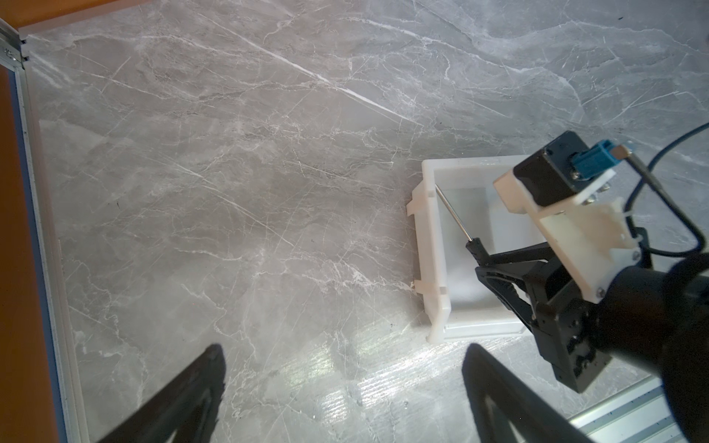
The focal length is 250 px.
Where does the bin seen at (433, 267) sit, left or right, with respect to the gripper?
right

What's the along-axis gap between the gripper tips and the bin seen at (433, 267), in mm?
~147 millimetres

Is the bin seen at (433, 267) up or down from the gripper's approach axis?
down

